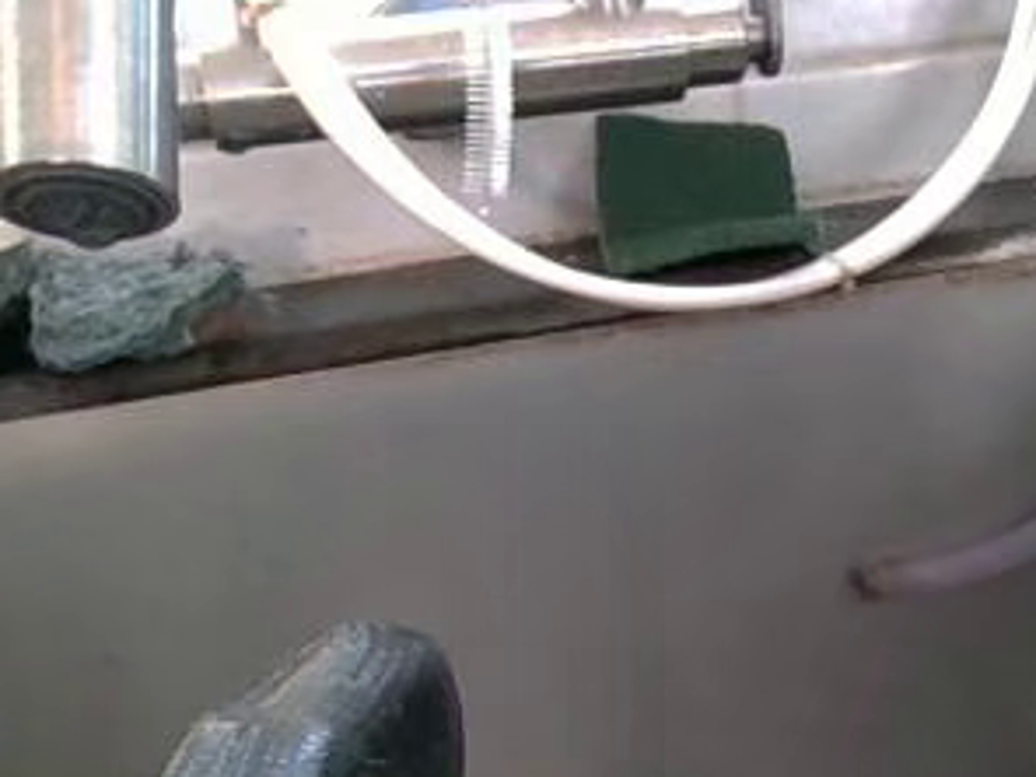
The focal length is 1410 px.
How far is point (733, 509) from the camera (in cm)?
43.0
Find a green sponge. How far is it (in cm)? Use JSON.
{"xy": [684, 190], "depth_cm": 42.7}
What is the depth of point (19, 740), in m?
0.40
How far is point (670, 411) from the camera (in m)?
0.41
